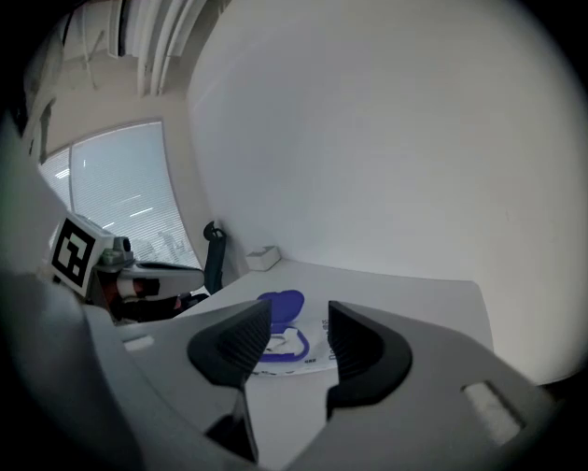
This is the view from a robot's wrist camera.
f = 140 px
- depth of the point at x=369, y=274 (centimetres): 37.7
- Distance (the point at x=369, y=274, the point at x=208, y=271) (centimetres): 118.4
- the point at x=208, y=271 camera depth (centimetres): 107.0
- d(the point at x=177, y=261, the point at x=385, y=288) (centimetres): 167.3
